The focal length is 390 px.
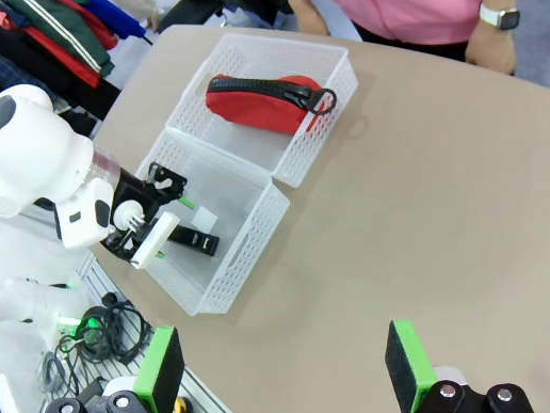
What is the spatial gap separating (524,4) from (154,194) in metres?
1.869

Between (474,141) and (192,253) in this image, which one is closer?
(474,141)

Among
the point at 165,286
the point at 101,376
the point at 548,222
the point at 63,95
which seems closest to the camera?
the point at 548,222

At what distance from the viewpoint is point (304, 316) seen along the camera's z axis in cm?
49.0

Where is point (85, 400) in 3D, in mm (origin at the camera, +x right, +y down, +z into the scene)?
(-464, 468, 783)

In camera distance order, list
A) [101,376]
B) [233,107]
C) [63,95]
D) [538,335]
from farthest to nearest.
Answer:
[63,95], [101,376], [233,107], [538,335]

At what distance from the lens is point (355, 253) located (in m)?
0.483

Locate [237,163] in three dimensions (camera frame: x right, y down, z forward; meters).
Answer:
(-0.054, -0.061, 0.554)

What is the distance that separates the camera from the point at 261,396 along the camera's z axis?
0.477 meters

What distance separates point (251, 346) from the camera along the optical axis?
1.688ft

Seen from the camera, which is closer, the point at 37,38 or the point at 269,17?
the point at 37,38

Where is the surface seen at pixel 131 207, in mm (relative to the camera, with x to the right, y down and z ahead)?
(-171, 0, 442)

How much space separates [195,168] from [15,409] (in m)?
0.985

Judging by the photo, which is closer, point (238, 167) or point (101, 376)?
point (238, 167)

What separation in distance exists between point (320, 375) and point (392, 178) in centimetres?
26.8

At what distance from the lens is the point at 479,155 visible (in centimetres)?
43.6

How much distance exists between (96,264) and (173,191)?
610mm

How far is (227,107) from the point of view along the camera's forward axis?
621 millimetres

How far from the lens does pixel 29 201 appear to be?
1.282 feet

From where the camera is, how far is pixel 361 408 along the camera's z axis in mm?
406

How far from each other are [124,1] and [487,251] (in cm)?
333.7

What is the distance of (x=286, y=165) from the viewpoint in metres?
0.514

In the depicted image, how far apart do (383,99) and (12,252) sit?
6.575 feet
